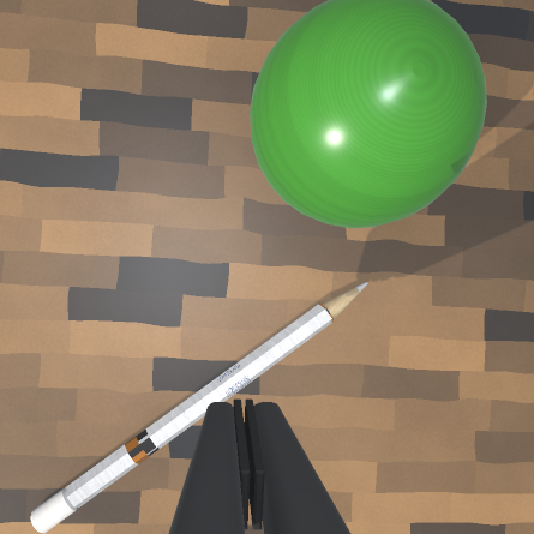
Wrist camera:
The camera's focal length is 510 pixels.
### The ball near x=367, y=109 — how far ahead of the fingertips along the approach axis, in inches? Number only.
0.7

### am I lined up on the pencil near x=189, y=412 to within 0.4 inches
no

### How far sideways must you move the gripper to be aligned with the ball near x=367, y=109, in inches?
right by 1.2

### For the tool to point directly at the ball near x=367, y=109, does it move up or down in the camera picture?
up

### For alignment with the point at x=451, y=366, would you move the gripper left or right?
right

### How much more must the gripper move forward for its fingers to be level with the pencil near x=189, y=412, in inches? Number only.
1.5

